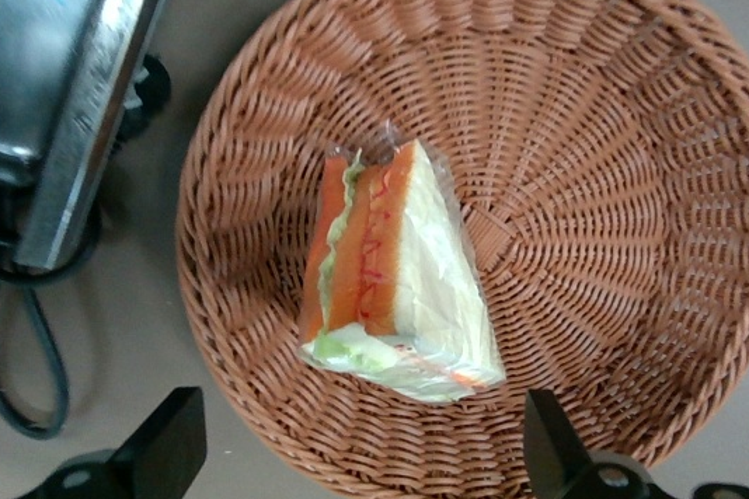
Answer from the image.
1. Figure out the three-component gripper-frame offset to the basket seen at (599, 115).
11.3 centimeters to the right, 8.8 centimeters up, 13.7 centimeters forward
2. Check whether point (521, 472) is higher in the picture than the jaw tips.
no
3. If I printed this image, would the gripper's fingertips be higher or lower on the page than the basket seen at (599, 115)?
lower
